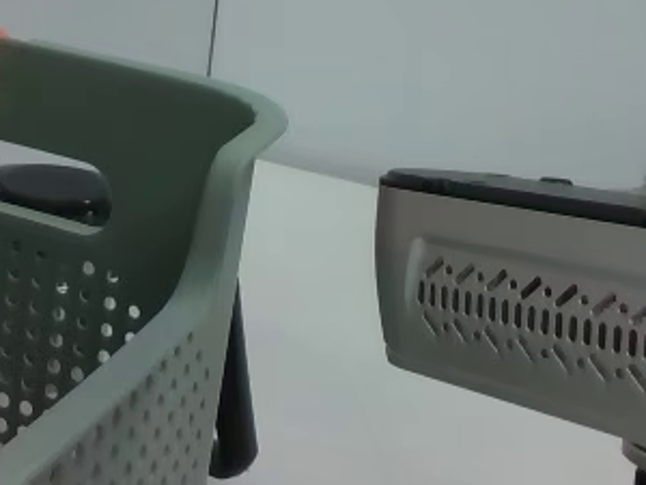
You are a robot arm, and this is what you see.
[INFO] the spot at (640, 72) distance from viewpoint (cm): 88.3
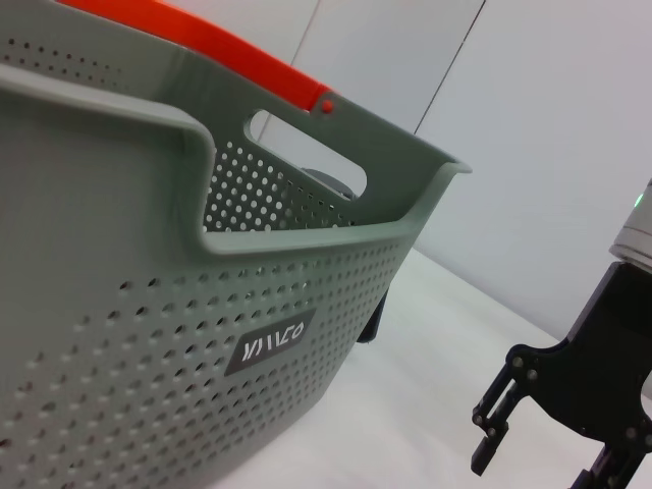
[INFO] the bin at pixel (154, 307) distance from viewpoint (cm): 18.9
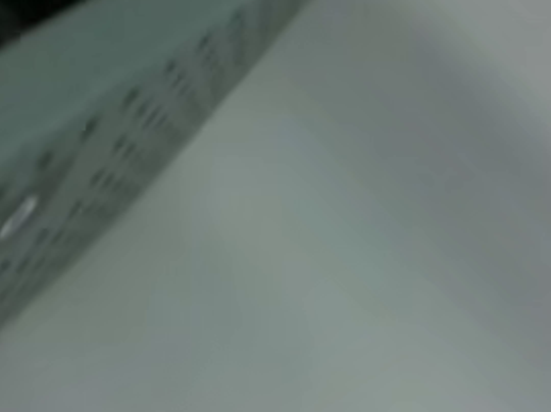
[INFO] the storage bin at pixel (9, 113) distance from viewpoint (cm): 12.8
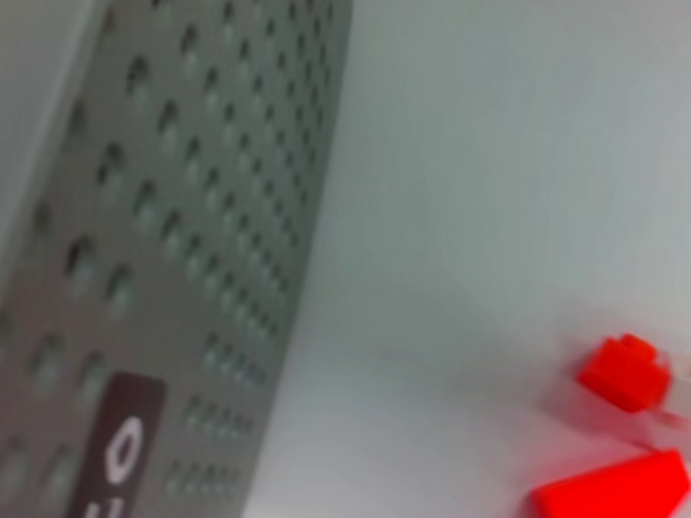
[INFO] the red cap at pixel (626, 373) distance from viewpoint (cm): 18.7
